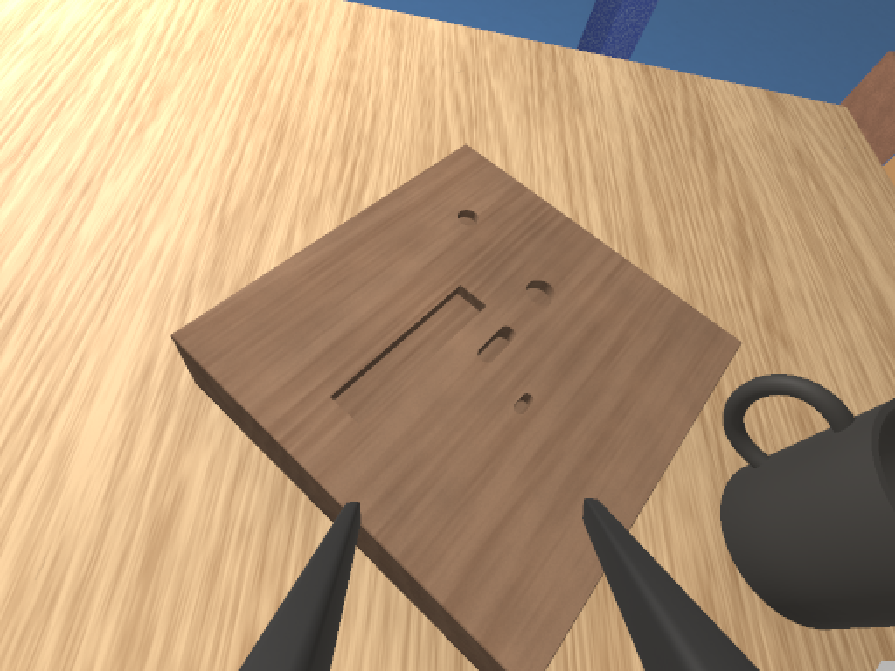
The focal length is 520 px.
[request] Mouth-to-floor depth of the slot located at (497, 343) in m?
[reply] 0.011 m
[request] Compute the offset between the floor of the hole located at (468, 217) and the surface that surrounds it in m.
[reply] 0.006 m
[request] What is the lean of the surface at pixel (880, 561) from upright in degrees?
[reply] 0 degrees
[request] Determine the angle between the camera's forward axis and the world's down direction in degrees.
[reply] 33 degrees
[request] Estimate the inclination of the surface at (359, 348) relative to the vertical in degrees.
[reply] 90 degrees
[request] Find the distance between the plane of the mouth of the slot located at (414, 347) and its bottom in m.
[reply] 0.008 m
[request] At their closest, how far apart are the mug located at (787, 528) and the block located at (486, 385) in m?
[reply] 0.009 m
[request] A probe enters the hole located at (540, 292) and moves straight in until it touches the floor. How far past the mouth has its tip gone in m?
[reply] 0.007 m
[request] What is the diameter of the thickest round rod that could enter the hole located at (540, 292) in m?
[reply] 0.016 m
